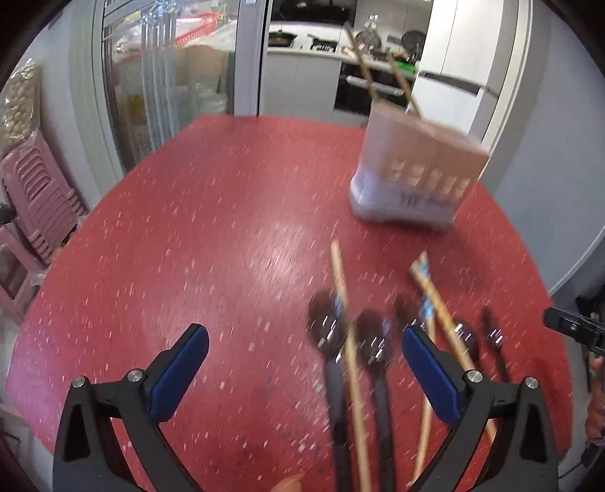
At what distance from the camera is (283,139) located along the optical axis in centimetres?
42.0

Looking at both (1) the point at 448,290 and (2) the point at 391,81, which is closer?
(1) the point at 448,290

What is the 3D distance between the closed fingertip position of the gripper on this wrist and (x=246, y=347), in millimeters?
64

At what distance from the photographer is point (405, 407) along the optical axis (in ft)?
0.47

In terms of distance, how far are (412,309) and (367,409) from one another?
0.10 metres

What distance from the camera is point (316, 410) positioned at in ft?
0.46

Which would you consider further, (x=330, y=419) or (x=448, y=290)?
(x=448, y=290)

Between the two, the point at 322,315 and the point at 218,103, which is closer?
the point at 322,315

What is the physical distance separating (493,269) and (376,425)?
27.0 cm

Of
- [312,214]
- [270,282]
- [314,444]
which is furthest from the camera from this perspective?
[312,214]

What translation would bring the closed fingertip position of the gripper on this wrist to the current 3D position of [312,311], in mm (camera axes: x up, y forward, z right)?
(-7, 52, 6)

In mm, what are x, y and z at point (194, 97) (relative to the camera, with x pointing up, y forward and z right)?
(531, 570, -367)

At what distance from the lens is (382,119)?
0.616 feet

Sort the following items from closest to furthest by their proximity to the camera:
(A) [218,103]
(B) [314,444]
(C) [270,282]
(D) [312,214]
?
(B) [314,444], (C) [270,282], (D) [312,214], (A) [218,103]

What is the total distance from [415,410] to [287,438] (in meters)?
0.10

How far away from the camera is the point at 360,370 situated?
161 millimetres

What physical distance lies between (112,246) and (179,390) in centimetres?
23.5

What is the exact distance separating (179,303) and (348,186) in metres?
0.27

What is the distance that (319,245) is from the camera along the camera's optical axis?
0.790ft

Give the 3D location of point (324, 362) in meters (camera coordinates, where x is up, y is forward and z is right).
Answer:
(-0.078, 0.163, 0.014)

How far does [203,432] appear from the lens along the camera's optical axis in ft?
0.38

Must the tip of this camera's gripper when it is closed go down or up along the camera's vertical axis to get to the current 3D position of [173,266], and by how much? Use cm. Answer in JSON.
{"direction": "up", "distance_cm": 2.8}

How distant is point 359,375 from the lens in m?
0.16

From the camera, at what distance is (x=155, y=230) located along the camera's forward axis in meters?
0.23

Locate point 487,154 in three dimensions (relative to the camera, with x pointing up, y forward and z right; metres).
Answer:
(0.120, 0.188, 0.210)

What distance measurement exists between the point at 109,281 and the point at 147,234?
0.07 m

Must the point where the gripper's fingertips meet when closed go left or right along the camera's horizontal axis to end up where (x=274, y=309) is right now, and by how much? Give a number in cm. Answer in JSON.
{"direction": "left", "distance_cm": 2.5}
